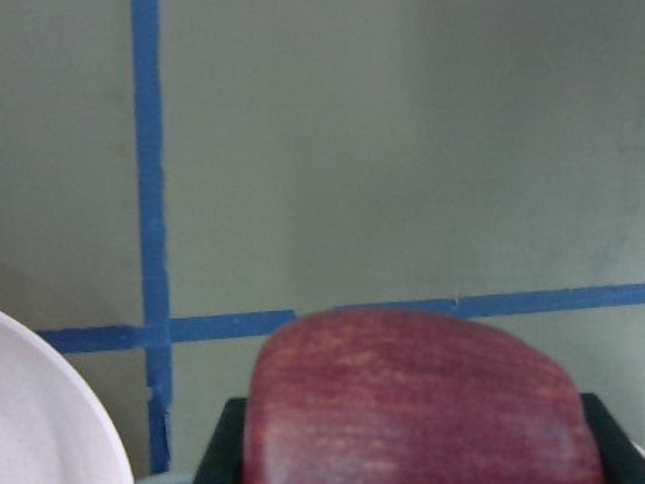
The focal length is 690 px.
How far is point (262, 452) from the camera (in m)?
0.12
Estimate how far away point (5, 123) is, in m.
0.25
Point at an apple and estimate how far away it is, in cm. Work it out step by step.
Position in the image: (423, 472)
Edge pixels: (243, 464), (599, 464)
Size in the image = 599 - 243 = 356 px
Actual size ≈ 6.4 cm
Distance = focal length · actual size / size in the image = 690 · 6.4 / 356 = 12.4 cm
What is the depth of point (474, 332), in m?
0.14
